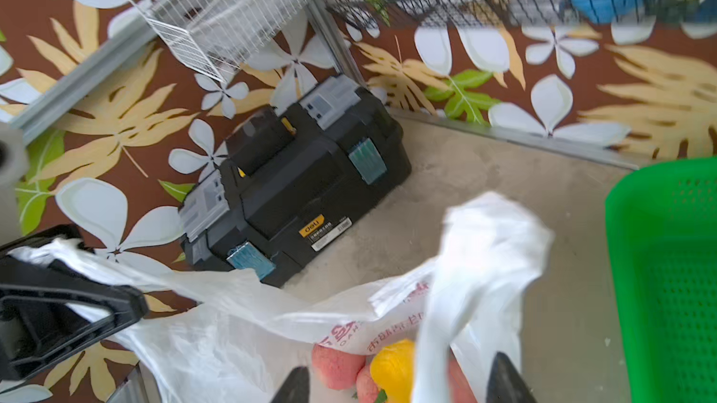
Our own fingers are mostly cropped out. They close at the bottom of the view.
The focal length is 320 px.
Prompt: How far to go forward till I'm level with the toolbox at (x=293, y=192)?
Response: Roughly 16.1 inches ahead of the tips.

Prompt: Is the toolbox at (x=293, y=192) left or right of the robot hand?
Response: Left, judging by the image.

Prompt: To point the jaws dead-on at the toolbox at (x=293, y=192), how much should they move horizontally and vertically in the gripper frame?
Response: Move the gripper 5.2 inches to the left and 5.3 inches down.

